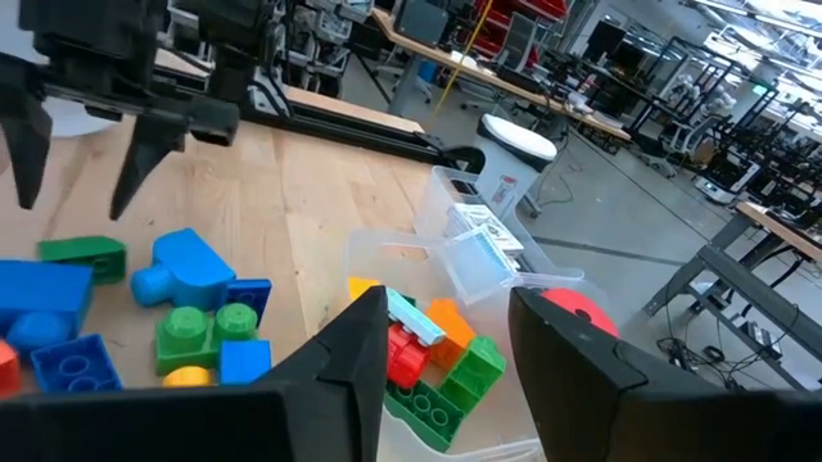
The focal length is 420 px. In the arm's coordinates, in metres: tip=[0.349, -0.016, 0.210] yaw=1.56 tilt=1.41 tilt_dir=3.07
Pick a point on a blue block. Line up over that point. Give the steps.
Blue block: pixel (72, 365)
Spot straight below the gripper: below the image
Error right in the image ≈ -0.151 m
Error up in the image ≈ 0.076 m
Image right, in the arm's axes = (cos(yaw), sin(yaw)) = (cos(1.56), sin(1.56)) = (0.011, 1.000)
Image up, in the arm's axes = (-sin(yaw), cos(yaw)) = (-1.000, 0.011)
Move = error right · image right + error up · image up = -0.151 · (0.011, 1.000) + 0.076 · (-1.000, 0.011) = (-0.078, -0.150) m
Target = tip + move = (0.349, -0.016) + (-0.078, -0.150) = (0.271, -0.166) m
Distance to move = √((-0.078)² + (-0.150)²) = 0.169 m
Lined up before the move (within 0.02 m)? 0.169 ≥ 0.02, so no
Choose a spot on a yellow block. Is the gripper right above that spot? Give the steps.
Yellow block: pixel (186, 372)
Spot straight below the gripper: below the image
Error right in the image ≈ -0.092 m
Error up in the image ≈ 0.084 m
Image right, in the arm's axes = (cos(yaw), sin(yaw)) = (cos(1.56), sin(1.56)) = (0.011, 1.000)
Image up, in the arm's axes = (-sin(yaw), cos(yaw)) = (-1.000, 0.011)
Move = error right · image right + error up · image up = -0.092 · (0.011, 1.000) + 0.084 · (-1.000, 0.011) = (-0.085, -0.091) m
Target = tip + move = (0.349, -0.016) + (-0.085, -0.091) = (0.264, -0.107) m
Distance to move = √((-0.085)² + (-0.091)²) = 0.125 m
Lined up (within 0.02 m)? 0.125 ≥ 0.02, so no
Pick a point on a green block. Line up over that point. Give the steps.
Green block: pixel (93, 250)
Spot straight below the gripper: below the image
Error right in the image ≈ -0.190 m
Error up in the image ≈ 0.155 m
Image right, in the arm's axes = (cos(yaw), sin(yaw)) = (cos(1.56), sin(1.56)) = (0.011, 1.000)
Image up, in the arm's axes = (-sin(yaw), cos(yaw)) = (-1.000, 0.011)
Move = error right · image right + error up · image up = -0.190 · (0.011, 1.000) + 0.155 · (-1.000, 0.011) = (-0.157, -0.188) m
Target = tip + move = (0.349, -0.016) + (-0.157, -0.188) = (0.192, -0.204) m
Distance to move = √((-0.157)² + (-0.188)²) = 0.245 m
Lined up before the move (within 0.02 m)? 0.245 ≥ 0.02, so no
